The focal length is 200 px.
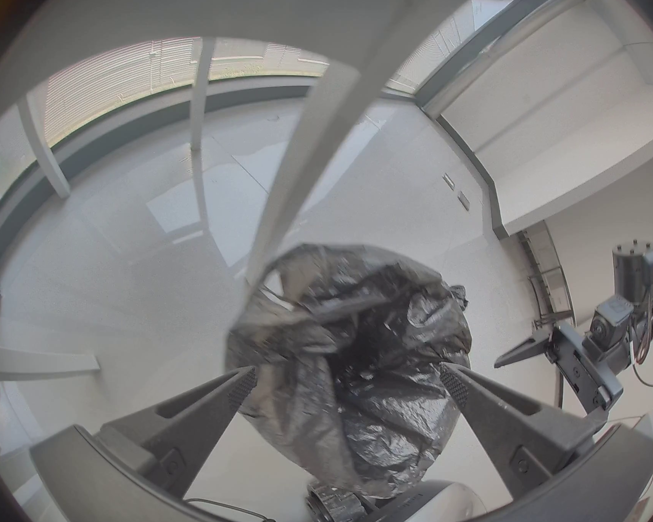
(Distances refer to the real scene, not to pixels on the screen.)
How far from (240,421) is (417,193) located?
3.181ft

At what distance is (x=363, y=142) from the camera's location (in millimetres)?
768

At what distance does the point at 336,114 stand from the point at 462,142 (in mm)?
2718

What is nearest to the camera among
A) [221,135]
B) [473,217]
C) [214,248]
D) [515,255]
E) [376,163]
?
[214,248]

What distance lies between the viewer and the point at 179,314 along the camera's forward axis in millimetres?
285

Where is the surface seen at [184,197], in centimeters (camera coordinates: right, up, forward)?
(-30.1, 13.7, 35.9)

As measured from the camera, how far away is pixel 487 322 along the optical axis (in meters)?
0.731

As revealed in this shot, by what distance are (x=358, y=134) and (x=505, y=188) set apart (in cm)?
192.0

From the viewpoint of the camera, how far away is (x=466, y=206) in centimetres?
109.4

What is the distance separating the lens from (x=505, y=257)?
1227 millimetres

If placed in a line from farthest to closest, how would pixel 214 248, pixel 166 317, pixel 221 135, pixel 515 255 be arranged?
pixel 515 255
pixel 221 135
pixel 214 248
pixel 166 317

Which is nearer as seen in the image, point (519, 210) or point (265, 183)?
point (265, 183)

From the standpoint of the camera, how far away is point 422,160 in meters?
1.011

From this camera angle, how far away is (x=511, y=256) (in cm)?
136.1

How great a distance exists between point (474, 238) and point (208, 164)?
50.64 inches

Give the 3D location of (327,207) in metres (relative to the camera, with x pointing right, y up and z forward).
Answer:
(0.002, 0.146, 0.534)

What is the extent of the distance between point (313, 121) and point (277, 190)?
68mm

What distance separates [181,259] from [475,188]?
2102 mm

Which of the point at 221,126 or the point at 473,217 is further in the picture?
the point at 473,217

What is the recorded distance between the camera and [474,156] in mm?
1845

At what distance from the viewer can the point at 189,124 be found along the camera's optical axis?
0.425m

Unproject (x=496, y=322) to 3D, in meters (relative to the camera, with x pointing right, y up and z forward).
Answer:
(0.884, -0.310, 0.783)

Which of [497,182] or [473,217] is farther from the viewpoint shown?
[497,182]
